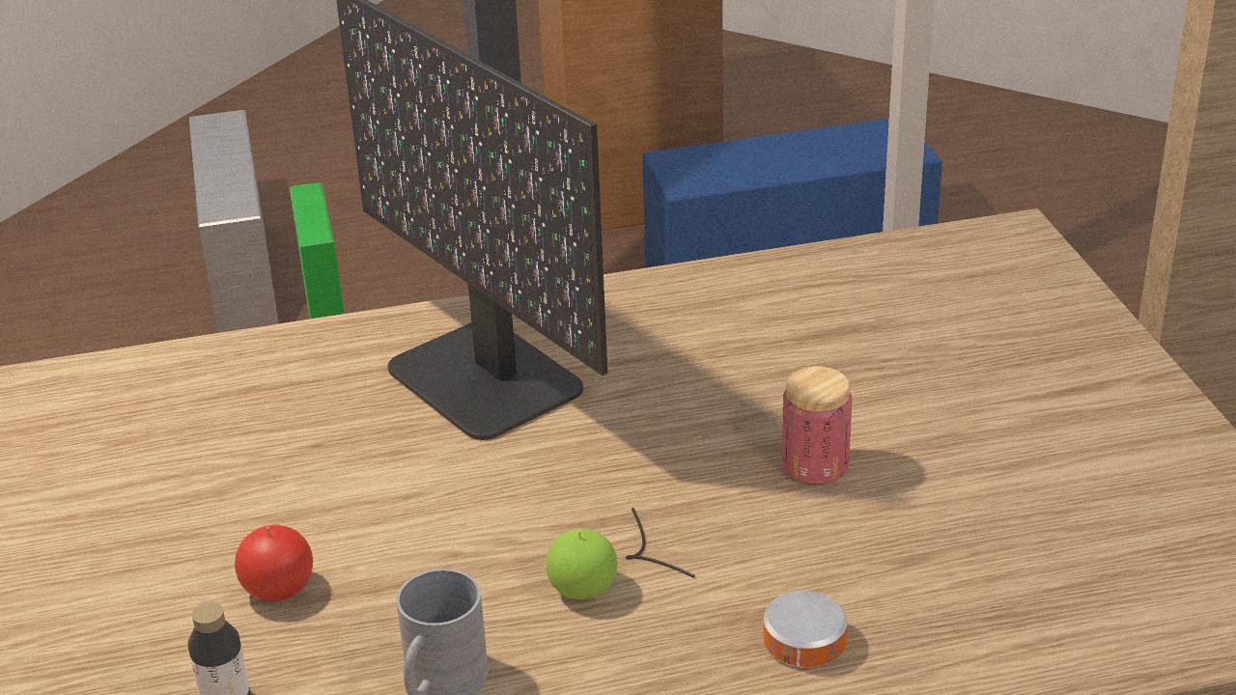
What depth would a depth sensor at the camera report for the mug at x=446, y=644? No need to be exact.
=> The mug at x=446, y=644 sits 6 feet from the camera.
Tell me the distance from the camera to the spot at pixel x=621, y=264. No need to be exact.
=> The spot at pixel x=621, y=264 has a depth from the camera of 13 feet.
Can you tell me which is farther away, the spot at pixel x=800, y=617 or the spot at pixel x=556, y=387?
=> Of the spot at pixel x=800, y=617 and the spot at pixel x=556, y=387, the more remote from the camera is the spot at pixel x=556, y=387.
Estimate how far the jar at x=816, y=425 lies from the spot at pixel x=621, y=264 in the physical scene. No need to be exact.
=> The distance from the spot at pixel x=621, y=264 to the jar at x=816, y=425 is 7 feet.
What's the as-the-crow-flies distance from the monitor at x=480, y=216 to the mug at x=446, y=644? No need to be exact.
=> The direct distance between the monitor at x=480, y=216 and the mug at x=446, y=644 works out to 2 feet.
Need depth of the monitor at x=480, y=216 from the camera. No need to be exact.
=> Relative to the camera, the monitor at x=480, y=216 sits at a depth of 7 feet.
